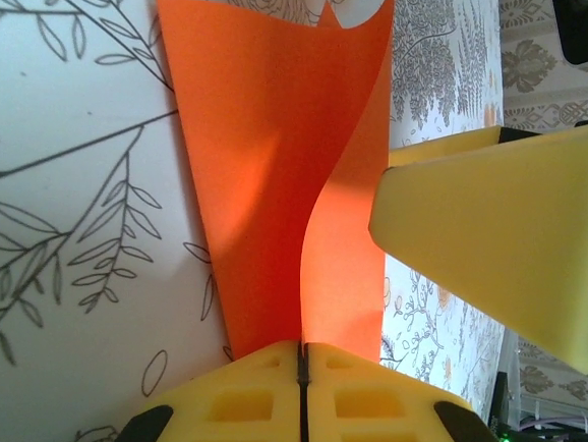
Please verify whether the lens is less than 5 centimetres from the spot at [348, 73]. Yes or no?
No.
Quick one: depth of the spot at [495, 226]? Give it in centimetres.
6.2 centimetres.
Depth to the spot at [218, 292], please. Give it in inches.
3.5 inches.
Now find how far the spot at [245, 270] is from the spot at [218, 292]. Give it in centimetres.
0.8 centimetres.
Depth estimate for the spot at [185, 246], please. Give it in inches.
3.2 inches.
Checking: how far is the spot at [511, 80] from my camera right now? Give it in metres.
0.546 metres.
